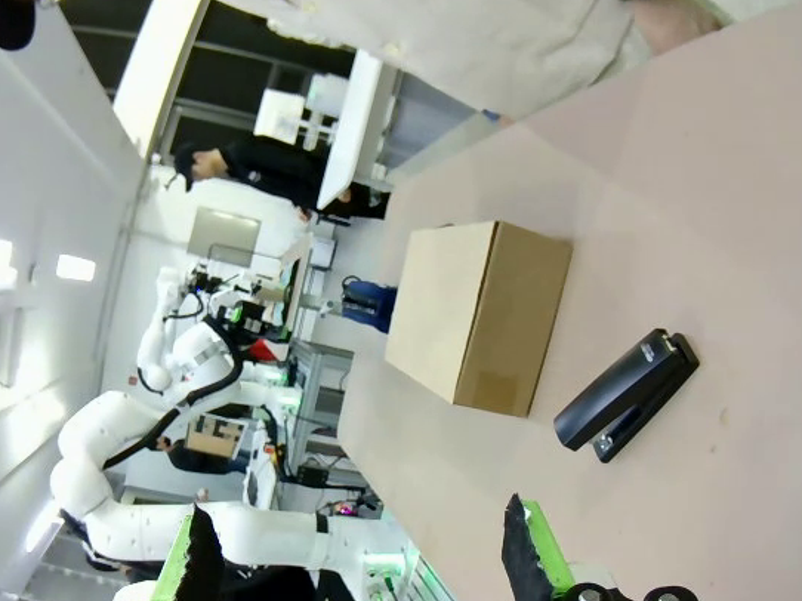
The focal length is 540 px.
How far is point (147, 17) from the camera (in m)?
5.564
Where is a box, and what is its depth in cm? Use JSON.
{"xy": [480, 284], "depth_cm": 50.7}
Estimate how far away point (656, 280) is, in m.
0.382
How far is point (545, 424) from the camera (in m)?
0.500
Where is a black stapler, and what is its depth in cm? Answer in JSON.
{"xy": [622, 400], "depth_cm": 35.1}
